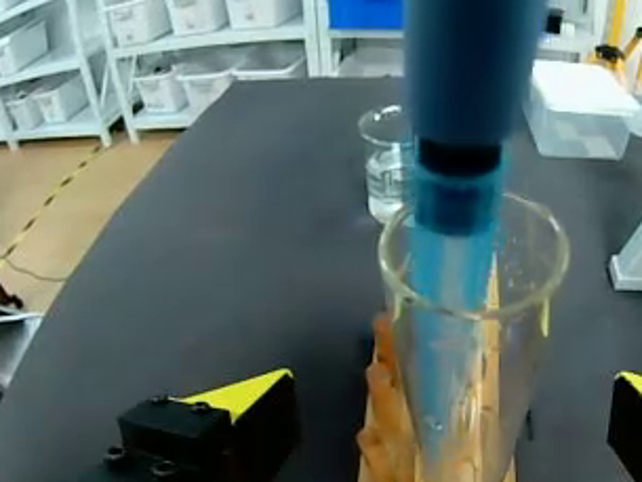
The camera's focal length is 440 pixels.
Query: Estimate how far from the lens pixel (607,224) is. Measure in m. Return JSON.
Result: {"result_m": 0.324}
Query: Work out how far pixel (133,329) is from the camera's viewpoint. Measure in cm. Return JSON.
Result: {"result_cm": 32.6}
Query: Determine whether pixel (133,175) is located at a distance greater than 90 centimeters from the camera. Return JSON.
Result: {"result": true}
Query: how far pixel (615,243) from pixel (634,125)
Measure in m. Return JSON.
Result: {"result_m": 0.165}
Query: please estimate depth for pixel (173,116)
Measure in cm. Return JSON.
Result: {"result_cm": 222.4}
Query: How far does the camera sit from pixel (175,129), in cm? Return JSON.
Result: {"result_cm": 238.8}
